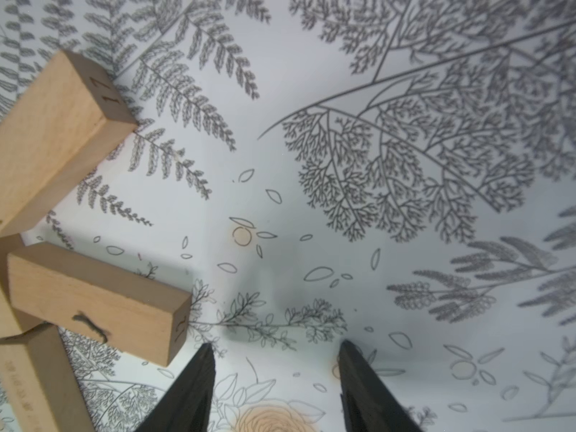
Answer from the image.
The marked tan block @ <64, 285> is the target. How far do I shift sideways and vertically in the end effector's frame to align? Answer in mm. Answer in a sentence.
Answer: The in-plane displacement from the gripper axis to the marked tan block @ <64, 285> amounts to 84 mm left and 22 mm up.
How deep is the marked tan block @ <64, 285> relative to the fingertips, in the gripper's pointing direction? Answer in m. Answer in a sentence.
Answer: The approach-axis offset between the TCP and the marked tan block @ <64, 285> is 0.012 m.
